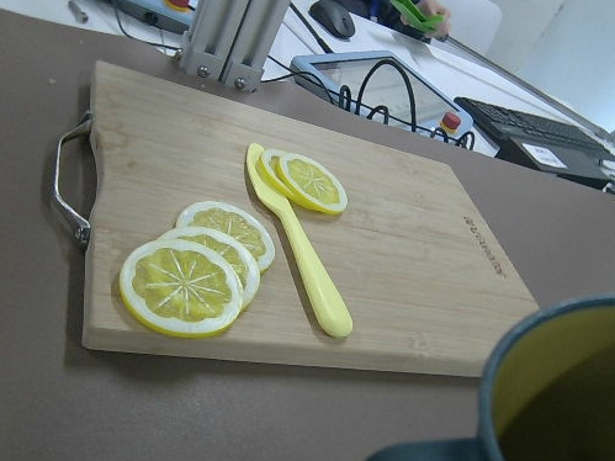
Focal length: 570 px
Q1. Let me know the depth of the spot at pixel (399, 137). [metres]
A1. ~0.588 m

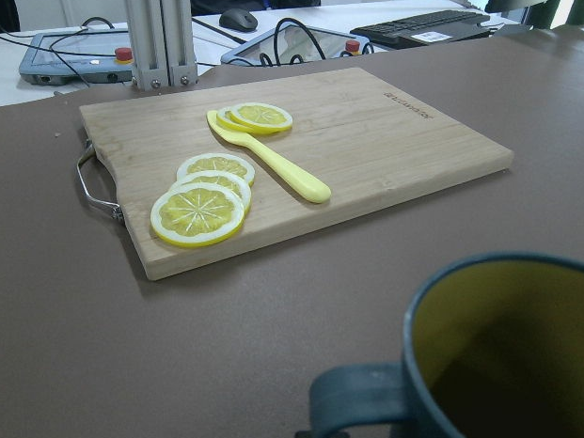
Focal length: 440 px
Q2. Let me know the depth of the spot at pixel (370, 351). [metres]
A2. ~0.232 m

